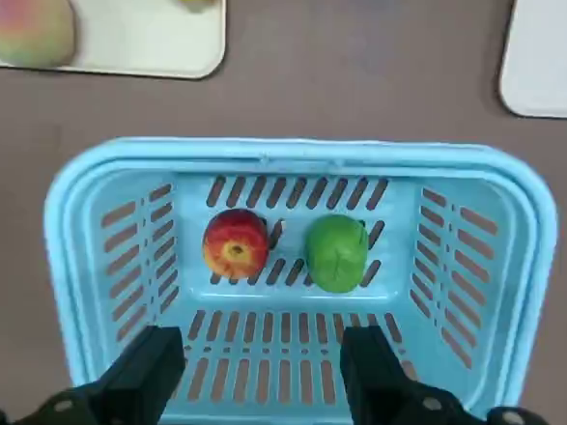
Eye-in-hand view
Question: Of point <184, 152> and point <422, 267>, which lies nearer to the camera?
Answer: Pretty sure it's point <184, 152>.

Question: What depth does the camera see point <81, 99> at? In cm, please.
Answer: Maybe 38.3cm.

Question: Check the photo: how much farther is point <5, 385> than point <169, 266>? In cm, please.
Answer: 8.8cm, approximately.

Question: What depth would a depth sensor at the camera report for point <193, 250>? In cm, please.
Answer: Depth: 42.0cm.

Question: Where along the depth axis is point <339, 118>, counting from the camera? In cm, please.
Answer: 38.3cm or so.

Question: What's the distance between point <422, 267> and point <339, 118>? In cm, please.
Answer: Looks like 17.6cm.

